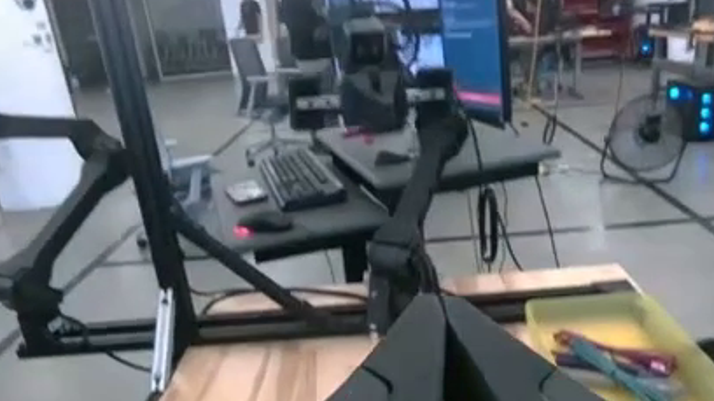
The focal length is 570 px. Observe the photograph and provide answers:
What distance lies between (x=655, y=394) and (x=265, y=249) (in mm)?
724

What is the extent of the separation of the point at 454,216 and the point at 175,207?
2.637 meters

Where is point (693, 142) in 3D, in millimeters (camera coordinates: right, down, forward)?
(2659, -456, 4396)

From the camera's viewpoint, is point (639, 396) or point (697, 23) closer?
point (639, 396)

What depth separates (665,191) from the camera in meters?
3.603

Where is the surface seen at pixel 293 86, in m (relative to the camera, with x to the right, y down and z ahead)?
(-0.068, -0.123, 0.636)

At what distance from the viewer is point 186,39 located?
4.729 metres

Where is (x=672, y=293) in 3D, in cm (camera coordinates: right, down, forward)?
(141.9, 41.6, 248.2)

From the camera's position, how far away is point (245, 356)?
877 mm

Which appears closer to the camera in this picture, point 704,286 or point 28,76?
point 704,286

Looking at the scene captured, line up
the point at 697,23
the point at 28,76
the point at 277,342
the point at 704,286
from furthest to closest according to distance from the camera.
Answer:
the point at 697,23 → the point at 28,76 → the point at 704,286 → the point at 277,342

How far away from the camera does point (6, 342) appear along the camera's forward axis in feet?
7.974

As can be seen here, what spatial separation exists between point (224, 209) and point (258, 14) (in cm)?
356.2

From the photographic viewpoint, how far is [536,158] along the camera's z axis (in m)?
1.285

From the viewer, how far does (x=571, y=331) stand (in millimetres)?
812

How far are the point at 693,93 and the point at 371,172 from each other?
13.144ft

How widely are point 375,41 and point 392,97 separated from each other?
8.2 centimetres

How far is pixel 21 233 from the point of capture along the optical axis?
11.679ft

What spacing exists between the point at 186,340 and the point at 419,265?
1.262 ft

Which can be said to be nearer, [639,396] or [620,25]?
[639,396]

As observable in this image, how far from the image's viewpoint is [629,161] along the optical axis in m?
3.829

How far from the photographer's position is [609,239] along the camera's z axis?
120.11 inches

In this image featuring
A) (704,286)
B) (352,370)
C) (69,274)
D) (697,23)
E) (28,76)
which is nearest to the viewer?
(352,370)
